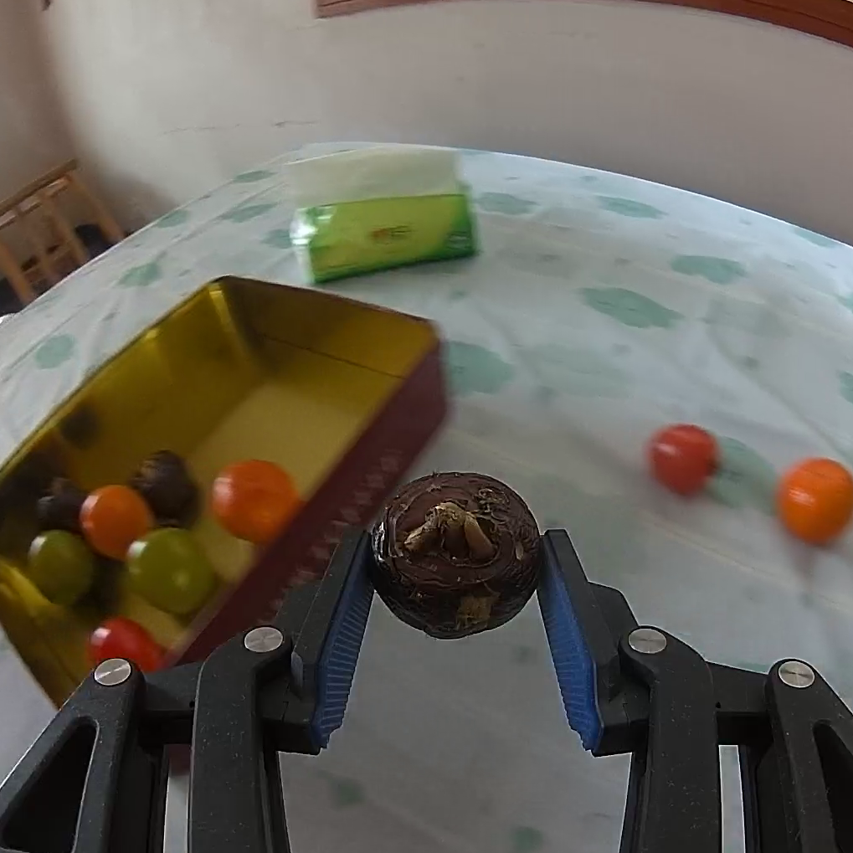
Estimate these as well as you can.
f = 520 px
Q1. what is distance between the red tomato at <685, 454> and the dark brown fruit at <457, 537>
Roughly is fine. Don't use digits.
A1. Fifteen centimetres.

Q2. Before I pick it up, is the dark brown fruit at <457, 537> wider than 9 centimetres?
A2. No.

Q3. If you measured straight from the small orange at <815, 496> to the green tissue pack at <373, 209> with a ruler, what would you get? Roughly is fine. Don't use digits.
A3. Thirty-three centimetres.

